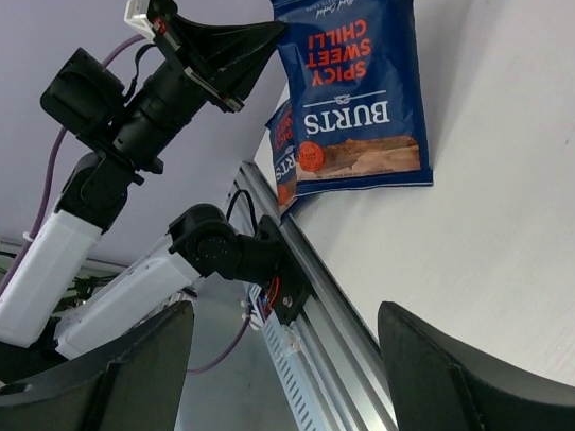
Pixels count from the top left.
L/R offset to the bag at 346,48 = 54 millimeters to the right
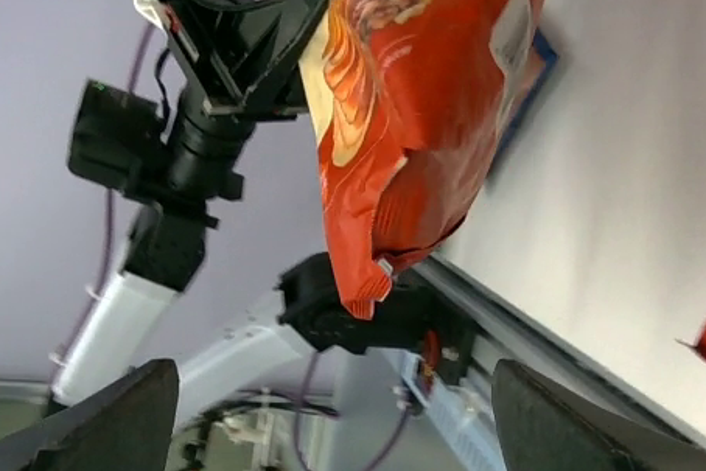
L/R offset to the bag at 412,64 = 29 millimeters to the right
